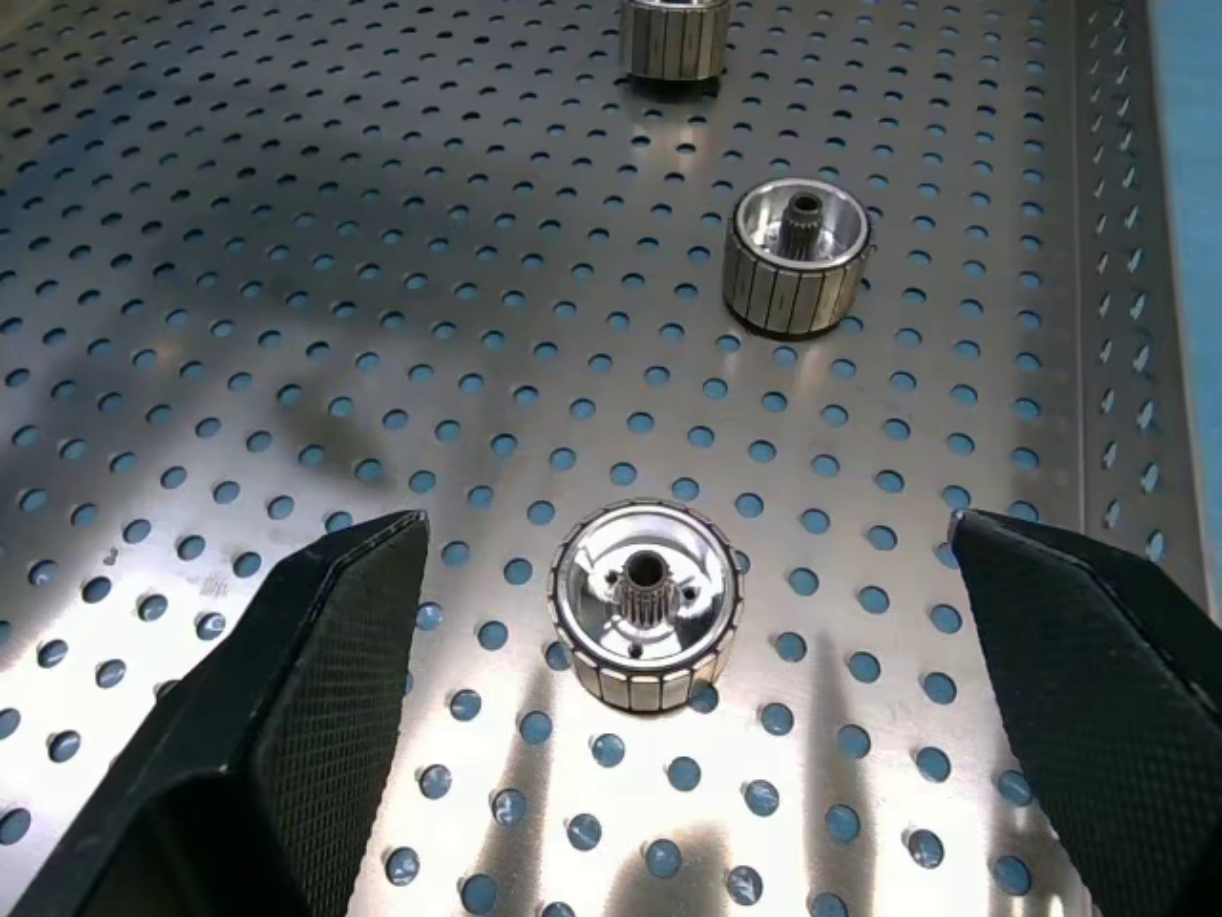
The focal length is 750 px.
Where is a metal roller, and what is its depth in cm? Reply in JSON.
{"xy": [799, 230], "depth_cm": 18.9}
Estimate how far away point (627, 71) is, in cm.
26.7
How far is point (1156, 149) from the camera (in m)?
0.230
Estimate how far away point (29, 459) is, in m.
0.189
